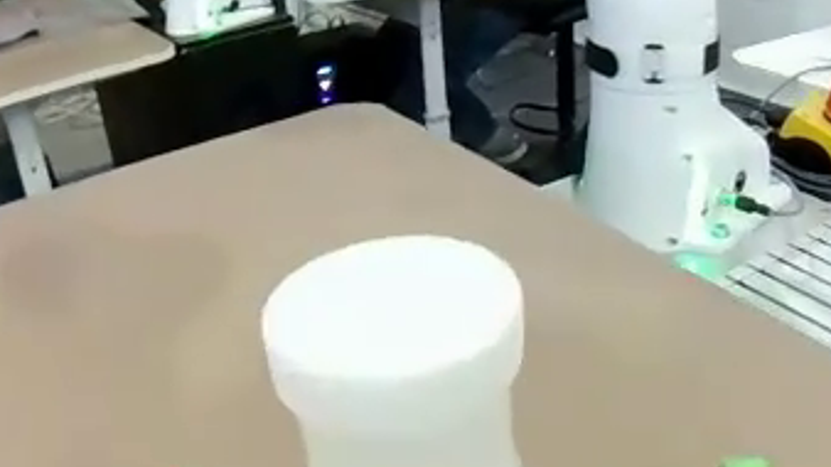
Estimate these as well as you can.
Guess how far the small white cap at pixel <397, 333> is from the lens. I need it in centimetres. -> 15.9 cm
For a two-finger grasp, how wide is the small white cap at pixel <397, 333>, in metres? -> 0.048 m
